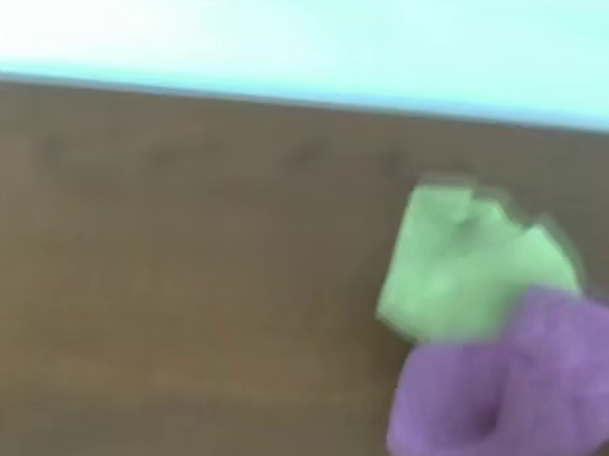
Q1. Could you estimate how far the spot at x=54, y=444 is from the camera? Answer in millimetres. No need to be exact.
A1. 470 millimetres

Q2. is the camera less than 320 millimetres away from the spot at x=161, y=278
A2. No

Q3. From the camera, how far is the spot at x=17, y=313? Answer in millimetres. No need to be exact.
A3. 534 millimetres

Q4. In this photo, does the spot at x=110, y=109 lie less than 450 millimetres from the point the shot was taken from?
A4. No

